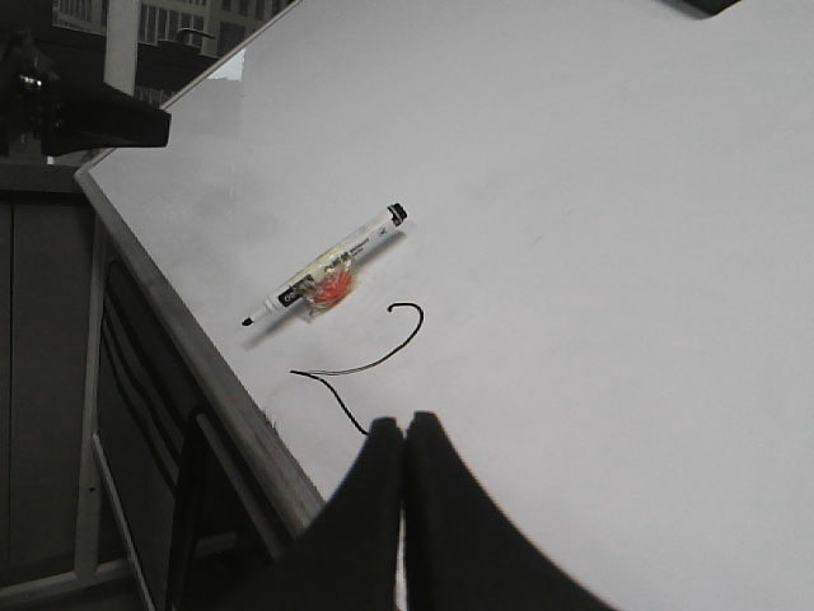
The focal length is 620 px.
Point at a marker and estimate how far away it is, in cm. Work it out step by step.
Location: (379, 228)
Opposite edges: (244, 325), (403, 210)
Apparent size = √((403 - 244)² + (325 - 210)²) = 196 px
Actual size ≈ 13.7 cm
Distance from the camera = focal length · actual size / apparent size = 620 · 13.7 / 196 = 43.3 cm
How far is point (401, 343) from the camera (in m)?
0.39
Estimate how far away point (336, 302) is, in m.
0.44
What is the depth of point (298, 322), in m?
0.44
